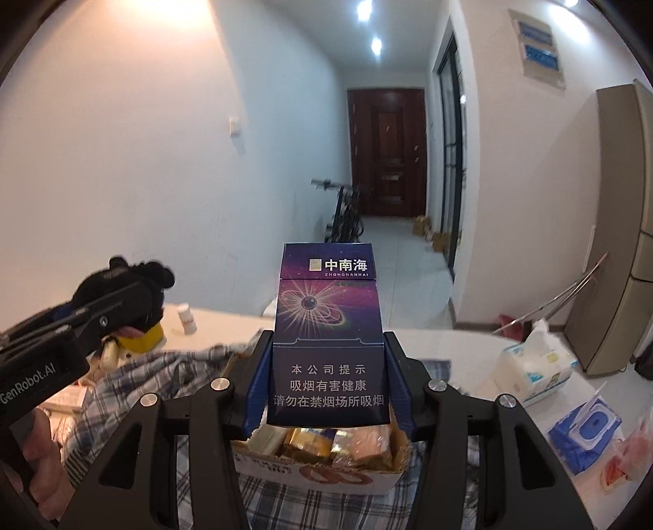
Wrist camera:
Is the spot at [270, 288] further away from the camera than the spot at [340, 108]? (Y/N) N.
Is the spot at [467, 244] further away from the camera than the spot at [508, 178]? (Y/N) Y.
Is the spot at [375, 89] further away from the camera than the spot at [285, 69]? (Y/N) Y.
